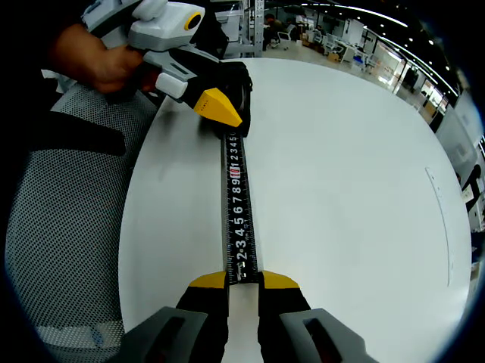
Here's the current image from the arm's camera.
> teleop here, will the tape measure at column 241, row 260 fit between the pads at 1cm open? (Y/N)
N
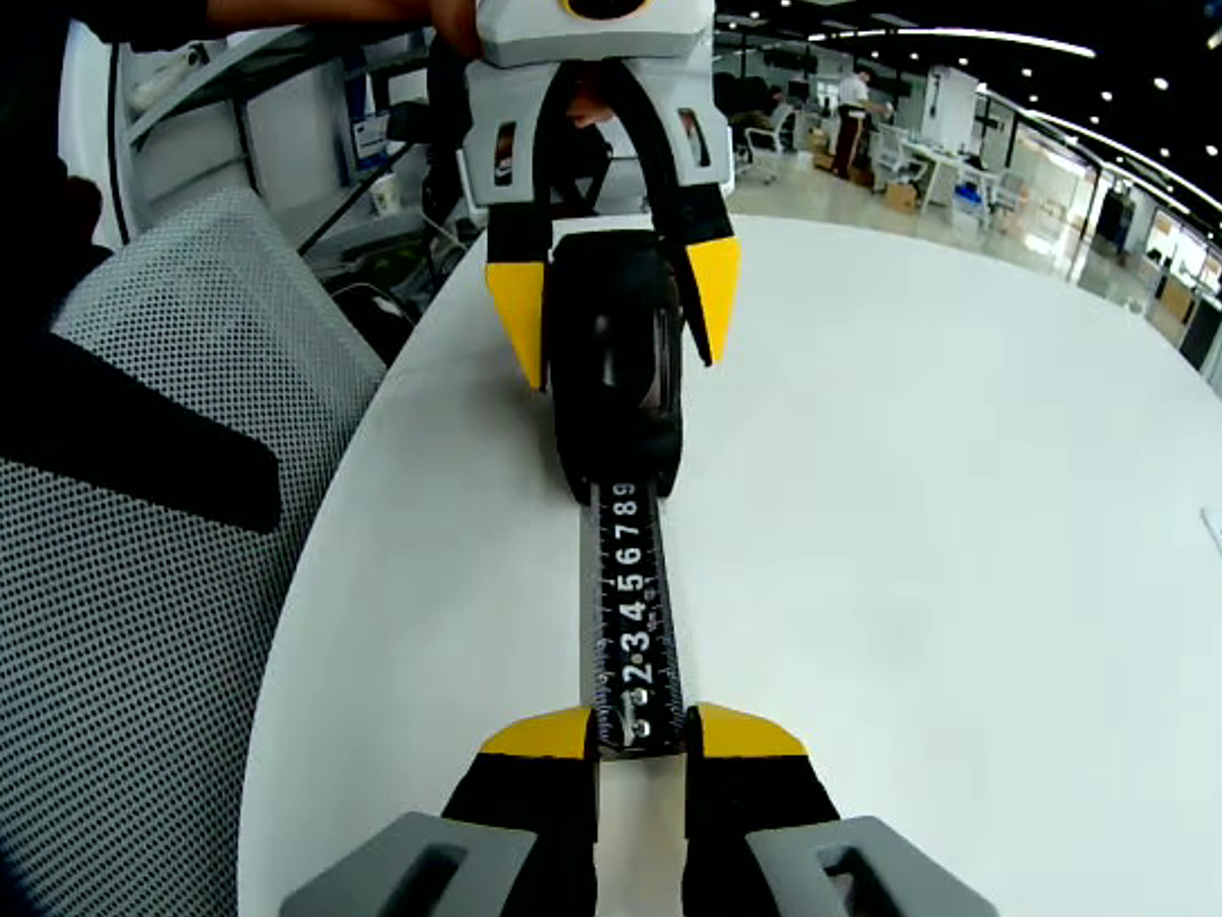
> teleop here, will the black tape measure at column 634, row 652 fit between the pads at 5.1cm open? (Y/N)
Y
